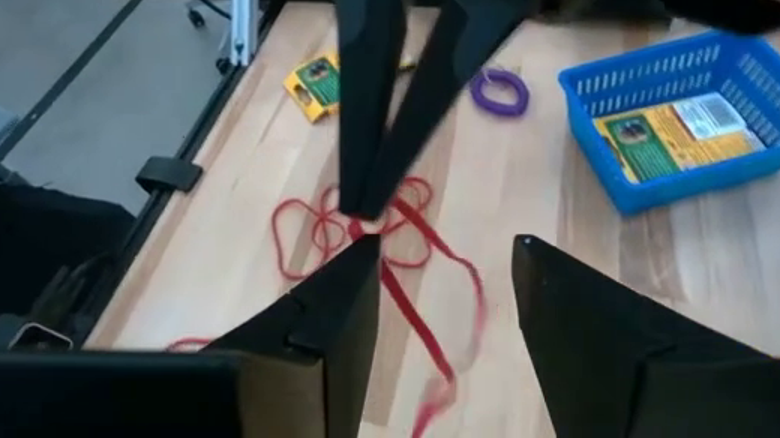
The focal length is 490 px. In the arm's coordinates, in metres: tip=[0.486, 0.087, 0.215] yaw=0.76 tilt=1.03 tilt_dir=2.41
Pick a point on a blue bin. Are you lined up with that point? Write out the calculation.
Blue bin: pixel (701, 123)
Where the gripper would land if it went straight down: (469, 436)
Gap right in the picture ≈ 0.196 m
Gap up in the picture ≈ 0.206 m
Picture right, in the arm's axes = (cos(yaw), sin(yaw)) = (cos(0.76), sin(0.76)) = (0.725, 0.689)
Picture up, in the arm's axes = (-sin(yaw), cos(yaw)) = (-0.689, 0.725)
Move = gap right × picture right + gap up × picture up = 0.196 × (0.725, 0.689) + 0.206 × (-0.689, 0.725) = (0.000, 0.284) m
Goal = tip + move = (0.486, 0.087) + (0.000, 0.284) = (0.486, 0.371) m
Length of the move = √(0.000² + 0.284²) = 0.284 m
Lined up (within 0.02 m)? 0.284 ≥ 0.02, so no
